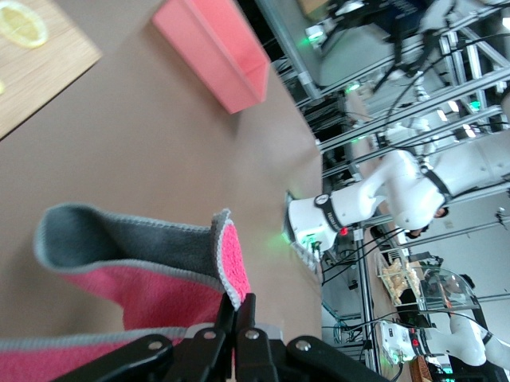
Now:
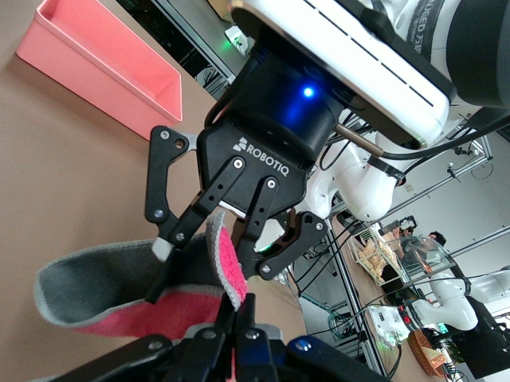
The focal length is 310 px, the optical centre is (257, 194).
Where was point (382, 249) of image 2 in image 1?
[407, 271]
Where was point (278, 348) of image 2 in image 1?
on the gripper
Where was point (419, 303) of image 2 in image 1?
[432, 329]
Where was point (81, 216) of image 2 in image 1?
[176, 159]
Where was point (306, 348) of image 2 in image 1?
on the gripper
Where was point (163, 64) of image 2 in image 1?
[257, 49]
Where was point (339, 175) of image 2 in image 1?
[390, 180]
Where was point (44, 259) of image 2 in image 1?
[149, 183]
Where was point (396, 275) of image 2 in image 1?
[414, 301]
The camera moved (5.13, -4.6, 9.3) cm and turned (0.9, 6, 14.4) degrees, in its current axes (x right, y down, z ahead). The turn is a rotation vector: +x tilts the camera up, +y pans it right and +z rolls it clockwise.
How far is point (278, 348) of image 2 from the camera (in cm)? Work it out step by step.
In image 1: it moves with the camera, so can't triangulate
Depth by eye ≈ 11.6 cm
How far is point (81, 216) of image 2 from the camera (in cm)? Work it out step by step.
In image 1: (176, 159)
Lens distortion: small
Corrected for the turn = (176, 159) rotated by (-0.9, -6, -14.4) degrees = (135, 189)
Shift in x = 135 - 81 = 54 px
Pixels from centre = 135 - 257 = -122 px
Depth = (focal length · move right - pixels from centre · move ahead) / shift = (310 · 5.13 - (-122) · 9.3) / 54 = (1590.3 - (-1134.6)) / 54 = 2724.9 / 54 = 50.5 cm
